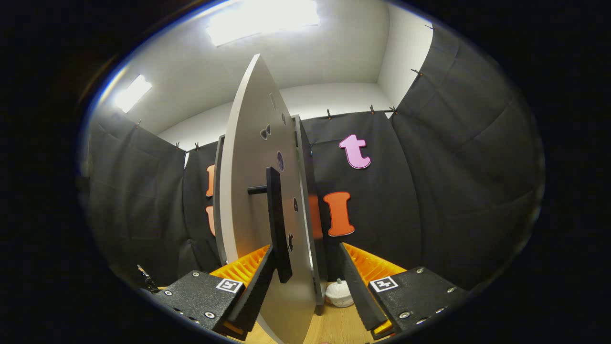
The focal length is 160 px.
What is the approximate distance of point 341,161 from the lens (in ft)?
3.29

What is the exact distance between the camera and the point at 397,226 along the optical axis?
2.552 feet

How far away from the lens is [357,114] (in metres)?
1.14

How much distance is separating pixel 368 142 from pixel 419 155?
38.4cm

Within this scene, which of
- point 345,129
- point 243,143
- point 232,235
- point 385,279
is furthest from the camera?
point 345,129

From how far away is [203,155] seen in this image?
108.6cm

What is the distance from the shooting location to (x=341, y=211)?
0.88 m

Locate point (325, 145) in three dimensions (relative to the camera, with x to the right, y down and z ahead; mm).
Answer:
(124, -242, 1069)

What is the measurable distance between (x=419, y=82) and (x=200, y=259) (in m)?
2.12

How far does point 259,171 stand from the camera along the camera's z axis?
20.1 centimetres

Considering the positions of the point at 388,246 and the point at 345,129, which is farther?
the point at 345,129

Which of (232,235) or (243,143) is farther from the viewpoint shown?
(243,143)

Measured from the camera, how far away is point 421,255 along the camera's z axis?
0.65 metres

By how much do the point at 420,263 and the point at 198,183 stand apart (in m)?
1.71

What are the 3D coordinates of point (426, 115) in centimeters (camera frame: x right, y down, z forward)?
(78.5, -45.6, 72.0)

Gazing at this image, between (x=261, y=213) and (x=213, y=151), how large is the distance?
1.23 meters

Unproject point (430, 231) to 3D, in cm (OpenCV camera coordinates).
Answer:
(75.7, 39.1, 65.9)

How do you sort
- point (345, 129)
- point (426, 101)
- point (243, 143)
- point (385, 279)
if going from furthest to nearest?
point (345, 129) → point (426, 101) → point (243, 143) → point (385, 279)

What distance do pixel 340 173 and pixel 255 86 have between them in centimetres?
83.0

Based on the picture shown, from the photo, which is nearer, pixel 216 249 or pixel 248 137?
pixel 248 137

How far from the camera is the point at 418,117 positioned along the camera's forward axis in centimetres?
79.6

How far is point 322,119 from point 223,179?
1.19m

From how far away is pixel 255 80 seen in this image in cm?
21.3
